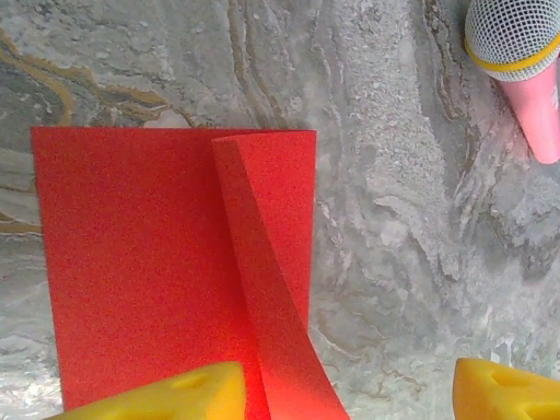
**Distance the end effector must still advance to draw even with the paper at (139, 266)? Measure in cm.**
Approx. 4.5 centimetres.

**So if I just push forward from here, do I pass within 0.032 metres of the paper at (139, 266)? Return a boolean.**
False

